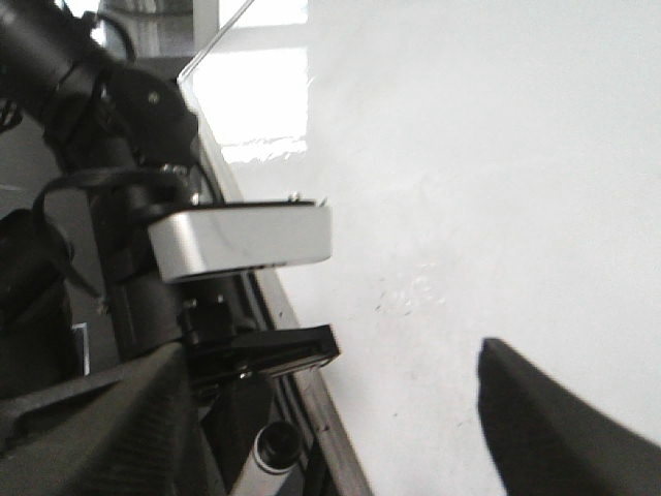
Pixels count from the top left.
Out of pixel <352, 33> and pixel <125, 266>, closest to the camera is pixel <125, 266>.
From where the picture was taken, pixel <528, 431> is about 8.9 cm away.
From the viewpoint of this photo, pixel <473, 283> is 33.5 cm away.
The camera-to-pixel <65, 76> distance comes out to 25.4 cm.
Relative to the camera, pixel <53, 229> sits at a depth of 41.3 cm.
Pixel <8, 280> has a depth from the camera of 37.6 cm.
